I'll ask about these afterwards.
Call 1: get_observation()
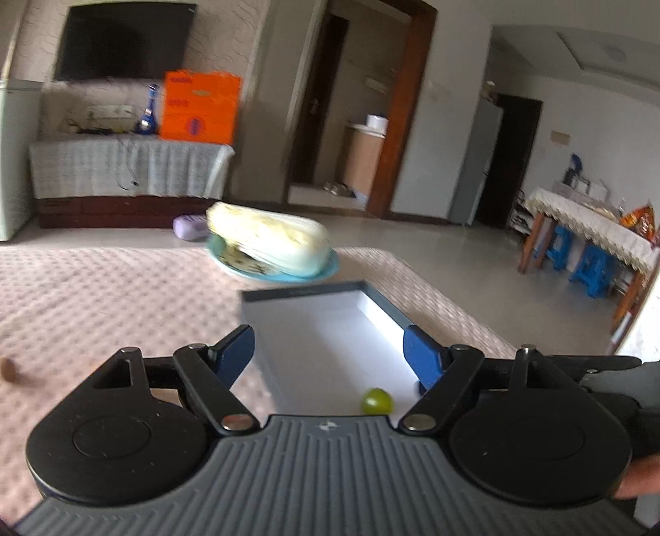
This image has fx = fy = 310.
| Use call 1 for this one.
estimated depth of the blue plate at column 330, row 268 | 45.6cm |
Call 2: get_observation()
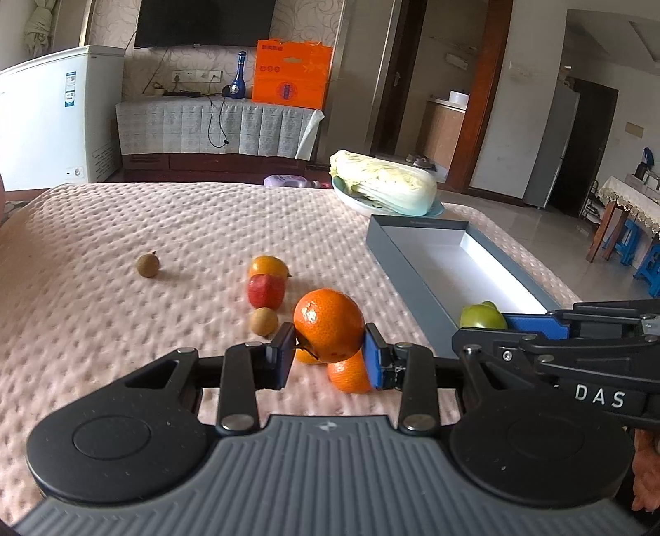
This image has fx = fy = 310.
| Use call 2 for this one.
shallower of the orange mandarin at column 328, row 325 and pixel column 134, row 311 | the orange mandarin at column 328, row 325 |
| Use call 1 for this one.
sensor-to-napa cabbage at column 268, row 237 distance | 42.7cm |
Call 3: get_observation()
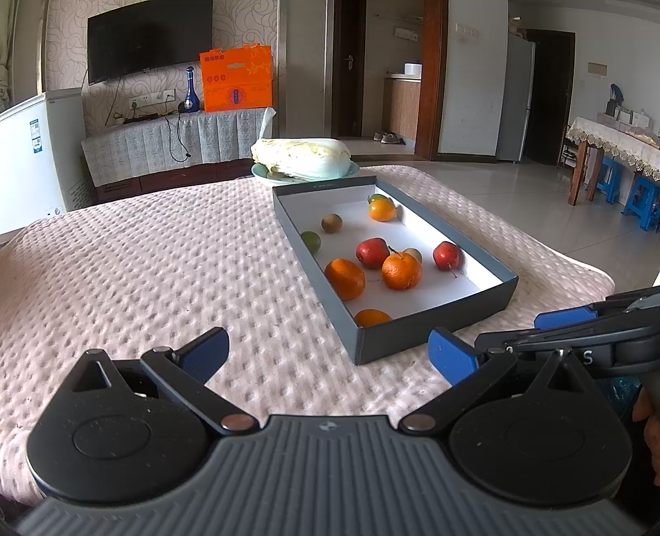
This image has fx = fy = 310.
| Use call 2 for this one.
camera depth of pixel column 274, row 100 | 154.3cm |
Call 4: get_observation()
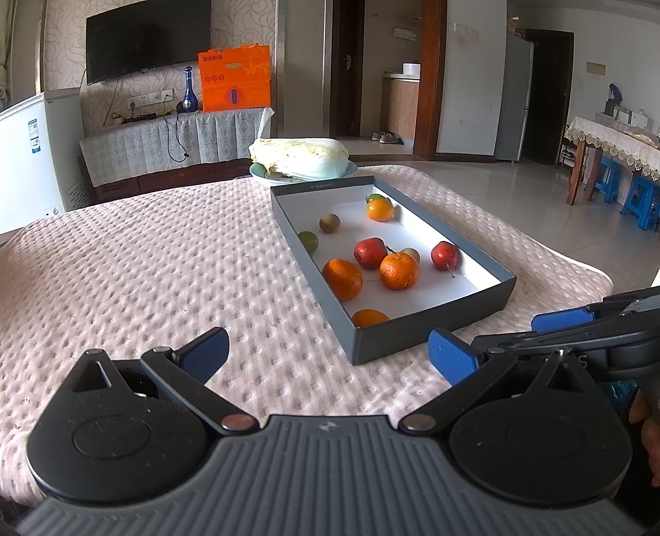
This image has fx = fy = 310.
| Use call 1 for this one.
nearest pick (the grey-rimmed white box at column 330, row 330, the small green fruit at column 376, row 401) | the small green fruit |
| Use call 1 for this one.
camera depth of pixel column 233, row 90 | 135.3cm |
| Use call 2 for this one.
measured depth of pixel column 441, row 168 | 305.3cm |
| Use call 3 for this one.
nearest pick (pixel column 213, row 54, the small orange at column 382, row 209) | the small orange at column 382, row 209 |
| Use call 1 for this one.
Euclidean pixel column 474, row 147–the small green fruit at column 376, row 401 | 332.4cm |
